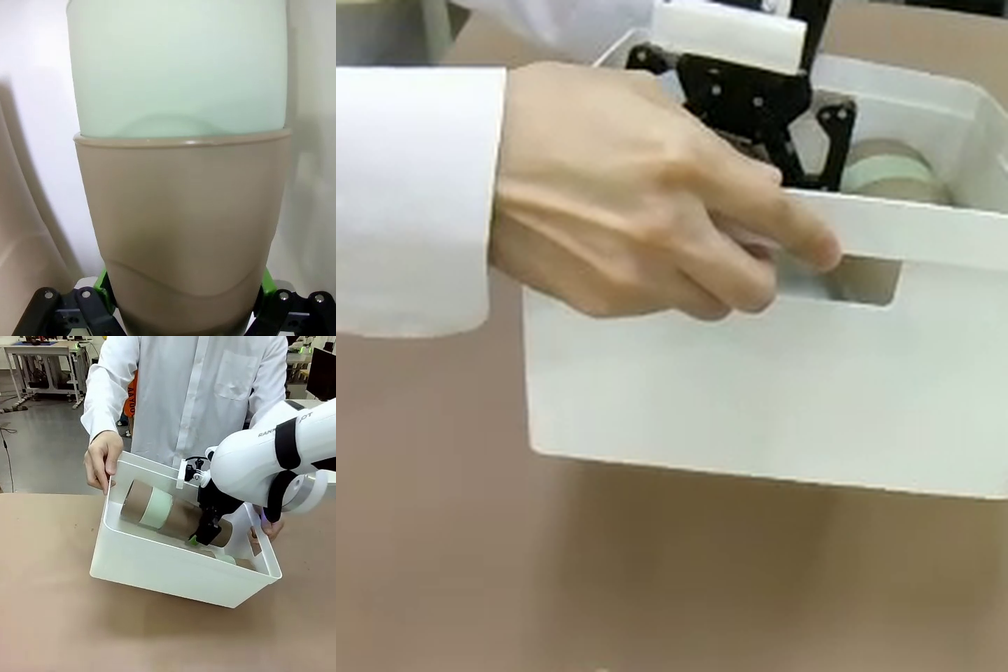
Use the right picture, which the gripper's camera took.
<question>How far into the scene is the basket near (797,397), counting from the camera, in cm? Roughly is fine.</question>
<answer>I'd estimate 45 cm.</answer>
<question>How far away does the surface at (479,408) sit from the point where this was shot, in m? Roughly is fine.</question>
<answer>It's about 0.69 m away.</answer>
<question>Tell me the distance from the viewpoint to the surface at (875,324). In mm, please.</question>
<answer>About 426 mm from the camera.</answer>
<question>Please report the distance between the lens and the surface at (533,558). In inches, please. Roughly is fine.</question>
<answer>Looks like 24 in.</answer>
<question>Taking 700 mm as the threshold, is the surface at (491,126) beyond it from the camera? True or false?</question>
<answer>False.</answer>
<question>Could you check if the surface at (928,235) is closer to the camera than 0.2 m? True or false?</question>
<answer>False.</answer>
